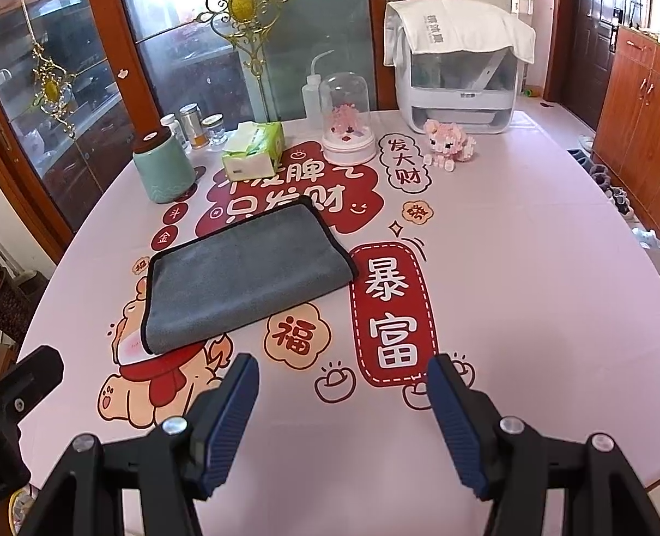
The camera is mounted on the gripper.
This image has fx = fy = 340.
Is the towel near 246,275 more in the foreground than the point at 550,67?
yes
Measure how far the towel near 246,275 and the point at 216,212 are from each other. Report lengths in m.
roughly 0.194 m
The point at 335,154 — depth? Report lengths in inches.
Close to 24.3 in.
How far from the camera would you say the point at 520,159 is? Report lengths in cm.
Approximately 58.8 cm.
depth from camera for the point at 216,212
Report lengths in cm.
It's roughly 58.4 cm from the lens.
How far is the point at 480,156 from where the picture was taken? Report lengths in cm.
That's 60.3 cm.
